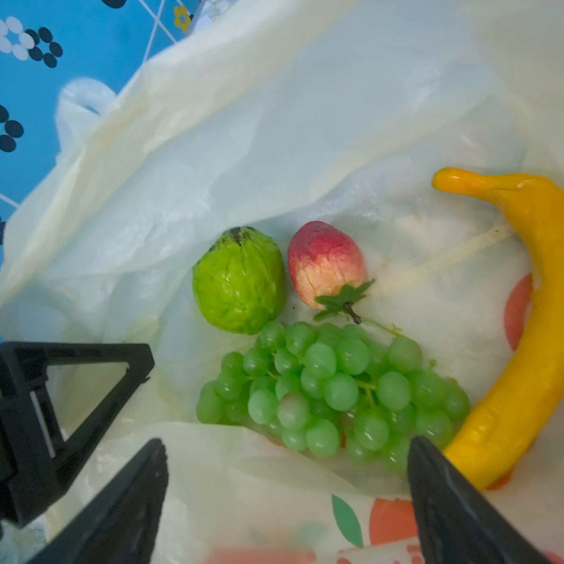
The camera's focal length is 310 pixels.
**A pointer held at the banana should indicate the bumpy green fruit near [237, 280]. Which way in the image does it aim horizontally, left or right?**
left

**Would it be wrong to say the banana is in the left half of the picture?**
yes

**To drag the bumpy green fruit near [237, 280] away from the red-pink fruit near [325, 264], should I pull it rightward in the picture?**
no

